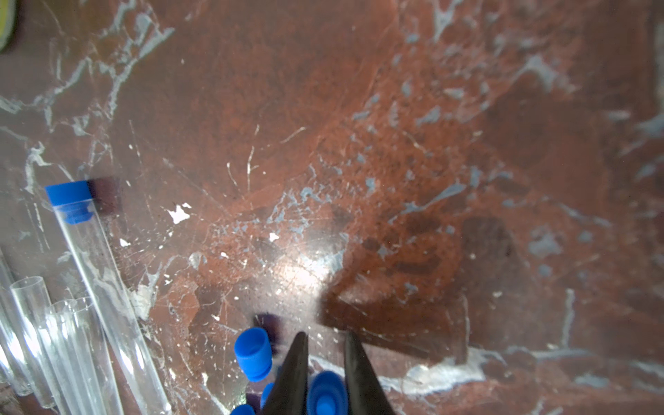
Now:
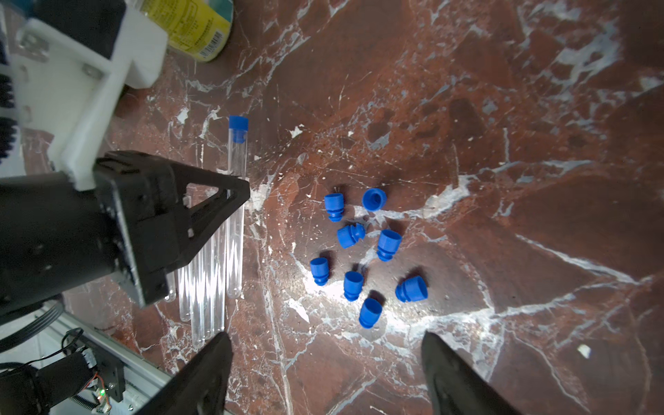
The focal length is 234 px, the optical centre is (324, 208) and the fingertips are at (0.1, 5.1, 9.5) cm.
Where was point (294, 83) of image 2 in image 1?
[160, 124]
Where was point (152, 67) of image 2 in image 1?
out of view
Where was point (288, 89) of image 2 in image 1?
[152, 133]
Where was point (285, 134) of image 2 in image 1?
[162, 215]
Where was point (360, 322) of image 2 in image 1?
out of view
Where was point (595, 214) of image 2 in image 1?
out of view
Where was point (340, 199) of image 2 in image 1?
[262, 353]
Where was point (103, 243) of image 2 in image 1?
out of view
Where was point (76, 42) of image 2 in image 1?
out of view
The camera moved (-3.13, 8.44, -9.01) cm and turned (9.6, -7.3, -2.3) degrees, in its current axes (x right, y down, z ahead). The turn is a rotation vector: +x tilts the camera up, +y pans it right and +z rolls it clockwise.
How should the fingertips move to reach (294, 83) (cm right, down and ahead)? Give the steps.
In image 1: (160, 124)
Lens distortion: small
Corrected for the turn = (160, 124) rotated by (-9.6, 7.3, 2.3) degrees = (209, 165)
Disparity in x = 209 - 294 = -85 px
Pixels from centre = 209 - 324 = -115 px
Depth = (focal length * move right - pixels from centre * move ahead) / disparity = (234 * (-3.13) - (-115) * (-9.01)) / (-85) = (-732.42 - 1036.15) / (-85) = -1768.57 / (-85) = 20.8 cm
Right of the camera ~ -2.6 cm
Down from the camera ~ -10.4 cm
Offset = (right, down, depth) - fingertips = (-2.6, -10.4, 20.8) - (0.1, 5.1, 9.5) = (-2.7, -15.5, 11.3) cm
Between the fingers? no
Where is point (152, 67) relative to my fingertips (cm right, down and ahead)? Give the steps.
In image 1: out of view, so can't triangulate
Depth by eye ~ 12.7 cm
Right of the camera ~ -9.3 cm
Down from the camera ~ -7.2 cm
Offset = (right, down, depth) - fingertips = (-9.3, -7.2, 12.7) - (0.1, 5.1, 9.5) = (-9.4, -12.3, 3.2) cm
Between the fingers? no
